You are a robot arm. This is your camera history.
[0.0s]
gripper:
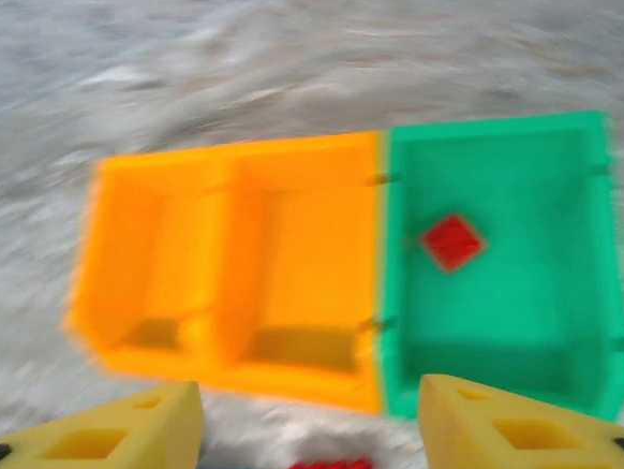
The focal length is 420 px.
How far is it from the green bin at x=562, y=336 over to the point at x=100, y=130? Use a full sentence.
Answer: From the green bin at x=562, y=336 to the point at x=100, y=130 it is 49.3 cm.
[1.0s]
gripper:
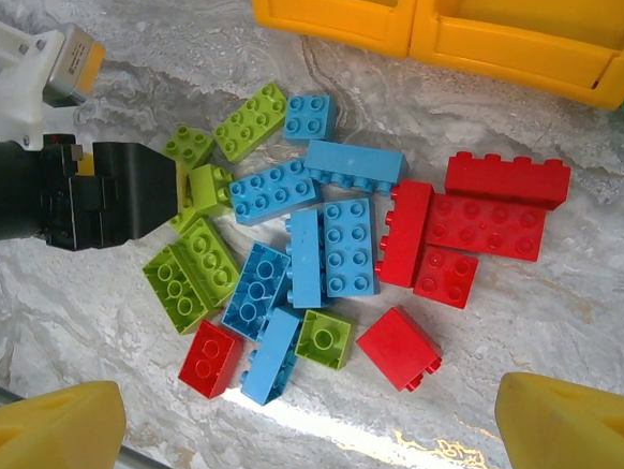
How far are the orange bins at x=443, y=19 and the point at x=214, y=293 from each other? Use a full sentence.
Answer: The estimated distance from the point at x=214, y=293 to the orange bins at x=443, y=19 is 24.2 cm.
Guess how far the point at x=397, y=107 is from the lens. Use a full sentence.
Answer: In camera coordinates, the point at x=397, y=107 has a depth of 29.4 cm.
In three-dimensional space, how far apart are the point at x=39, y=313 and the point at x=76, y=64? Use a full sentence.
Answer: Taking depth into account, the point at x=39, y=313 and the point at x=76, y=64 are 26.1 cm apart.
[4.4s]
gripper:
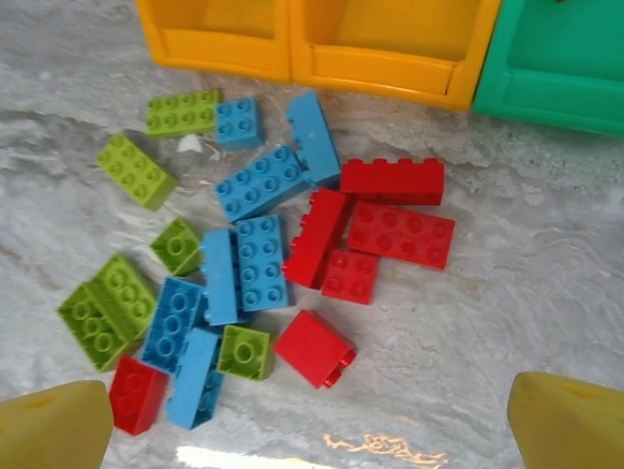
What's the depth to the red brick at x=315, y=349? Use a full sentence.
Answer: The distance between the lens and the red brick at x=315, y=349 is 25.6 cm.
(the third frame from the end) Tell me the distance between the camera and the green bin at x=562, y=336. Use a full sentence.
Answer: Relative to the camera, the green bin at x=562, y=336 sits at a depth of 26.9 cm.
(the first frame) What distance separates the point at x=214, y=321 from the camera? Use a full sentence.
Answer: From the lens, the point at x=214, y=321 is about 28.3 cm away.
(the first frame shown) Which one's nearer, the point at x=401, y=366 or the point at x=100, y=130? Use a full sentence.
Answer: Of the point at x=100, y=130 and the point at x=401, y=366, the one nearer the lens is the point at x=401, y=366.
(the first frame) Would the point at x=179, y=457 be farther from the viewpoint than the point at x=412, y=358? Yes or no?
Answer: no
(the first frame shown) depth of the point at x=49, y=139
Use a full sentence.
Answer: The image puts the point at x=49, y=139 at a depth of 50.8 cm.
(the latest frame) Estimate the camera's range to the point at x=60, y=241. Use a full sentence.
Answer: The point at x=60, y=241 sits 35.4 cm from the camera.
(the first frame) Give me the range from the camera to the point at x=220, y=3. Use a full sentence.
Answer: The depth of the point at x=220, y=3 is 45.9 cm.
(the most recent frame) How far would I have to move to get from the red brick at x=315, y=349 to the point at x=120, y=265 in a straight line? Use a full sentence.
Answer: The distance separating the red brick at x=315, y=349 and the point at x=120, y=265 is roughly 17.5 cm.
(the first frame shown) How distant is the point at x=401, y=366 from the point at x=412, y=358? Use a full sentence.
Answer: The segment joining the point at x=412, y=358 and the point at x=401, y=366 has a length of 3.9 cm.
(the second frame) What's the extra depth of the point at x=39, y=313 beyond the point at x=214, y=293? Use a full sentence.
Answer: The camera's distance to the point at x=39, y=313 is greater than its distance to the point at x=214, y=293 by 6.8 cm.
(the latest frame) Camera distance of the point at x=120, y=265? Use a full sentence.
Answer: From where the picture was taken, the point at x=120, y=265 is about 32.6 cm away.
